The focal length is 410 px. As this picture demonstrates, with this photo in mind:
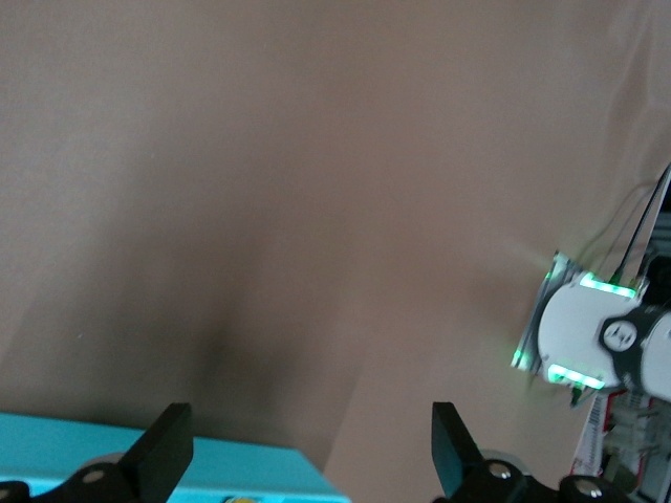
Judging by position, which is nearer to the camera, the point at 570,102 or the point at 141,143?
the point at 141,143

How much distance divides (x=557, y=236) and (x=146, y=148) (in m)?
0.596

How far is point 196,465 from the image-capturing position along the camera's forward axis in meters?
0.341

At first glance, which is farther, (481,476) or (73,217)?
(73,217)

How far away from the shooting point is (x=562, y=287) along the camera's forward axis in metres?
0.631

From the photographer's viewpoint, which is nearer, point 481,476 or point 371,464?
point 481,476

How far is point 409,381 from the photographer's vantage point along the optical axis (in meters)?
0.532

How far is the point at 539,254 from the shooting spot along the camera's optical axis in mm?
627

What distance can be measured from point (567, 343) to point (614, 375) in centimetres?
7.0

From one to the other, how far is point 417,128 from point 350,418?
1.183ft

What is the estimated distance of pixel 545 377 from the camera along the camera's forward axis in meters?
0.653

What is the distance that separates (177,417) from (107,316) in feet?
0.866

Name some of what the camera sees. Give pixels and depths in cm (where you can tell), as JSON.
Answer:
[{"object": "car", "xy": [239, 500]}, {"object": "bin", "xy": [241, 466], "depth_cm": 36.7}]

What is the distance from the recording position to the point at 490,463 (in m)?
0.108

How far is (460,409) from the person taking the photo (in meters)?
0.585

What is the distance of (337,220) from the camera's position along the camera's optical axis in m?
0.451

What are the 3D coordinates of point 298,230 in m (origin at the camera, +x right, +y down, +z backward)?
(-0.043, -0.028, -0.430)

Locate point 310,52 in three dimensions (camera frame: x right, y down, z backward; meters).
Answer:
(-0.029, -0.208, -0.413)
